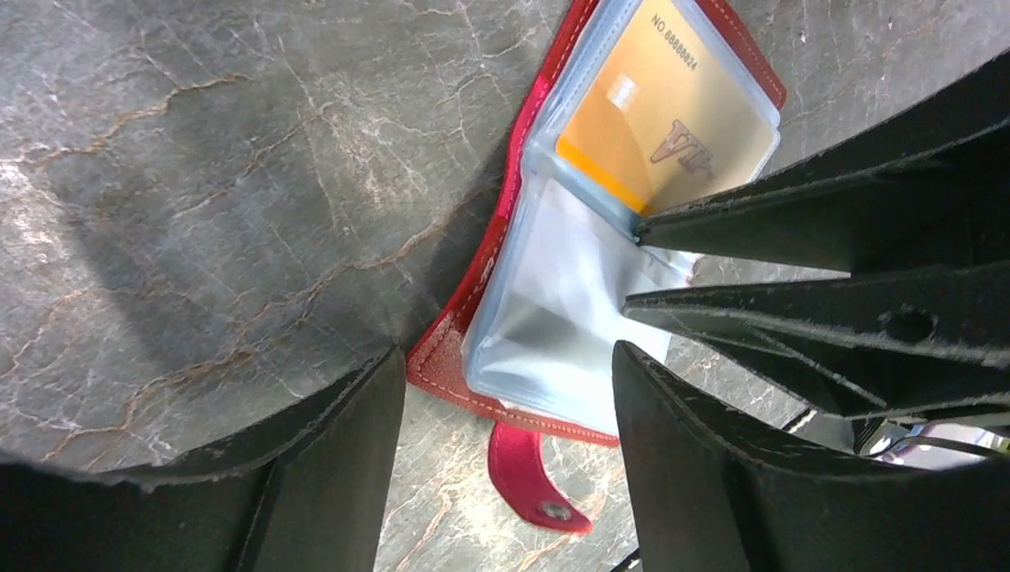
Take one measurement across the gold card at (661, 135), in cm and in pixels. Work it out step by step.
True size ≈ 5.8 cm
Opposite edges: (617, 196), (718, 59)
Size in pixels = √((718 − 617)² + (196 − 59)²) = 170 px
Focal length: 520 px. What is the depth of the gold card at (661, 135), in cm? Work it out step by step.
Depth = focal length × true size / size in pixels = 520 × 5.8 / 170 = 17.7 cm
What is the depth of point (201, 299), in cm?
11.9
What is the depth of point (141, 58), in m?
0.100
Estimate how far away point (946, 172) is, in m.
0.124
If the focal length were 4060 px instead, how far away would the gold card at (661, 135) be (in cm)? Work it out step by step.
Depth = focal length × true size / size in pixels = 4060 × 5.8 / 170 = 138.5 cm
